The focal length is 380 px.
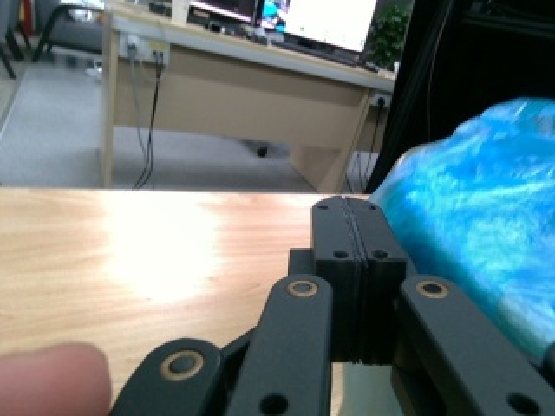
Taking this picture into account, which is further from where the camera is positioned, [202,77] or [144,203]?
[202,77]

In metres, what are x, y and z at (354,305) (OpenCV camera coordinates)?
(0.017, 0.021, 0.079)

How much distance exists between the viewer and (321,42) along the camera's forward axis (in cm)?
208.2

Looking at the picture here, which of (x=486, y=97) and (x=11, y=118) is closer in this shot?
(x=486, y=97)

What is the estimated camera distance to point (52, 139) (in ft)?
6.745

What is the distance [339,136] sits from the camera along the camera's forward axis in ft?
6.525

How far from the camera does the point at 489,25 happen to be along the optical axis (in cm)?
122.2

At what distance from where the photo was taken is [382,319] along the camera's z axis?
0.079m

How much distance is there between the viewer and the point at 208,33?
147.6 centimetres

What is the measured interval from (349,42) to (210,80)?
3.133 feet

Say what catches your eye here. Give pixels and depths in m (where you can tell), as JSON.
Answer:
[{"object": "wooden desk", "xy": [229, 85], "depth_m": 1.620}, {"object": "blue bag", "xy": [550, 215]}]

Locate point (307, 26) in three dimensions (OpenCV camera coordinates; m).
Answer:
(0.168, -0.985, 2.033)

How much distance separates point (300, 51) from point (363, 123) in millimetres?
489

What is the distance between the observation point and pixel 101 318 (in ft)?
0.970

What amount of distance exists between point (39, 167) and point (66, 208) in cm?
162.2

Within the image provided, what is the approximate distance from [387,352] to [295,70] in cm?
172.7

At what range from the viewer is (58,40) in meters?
3.267

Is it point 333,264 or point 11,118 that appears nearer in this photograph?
point 333,264
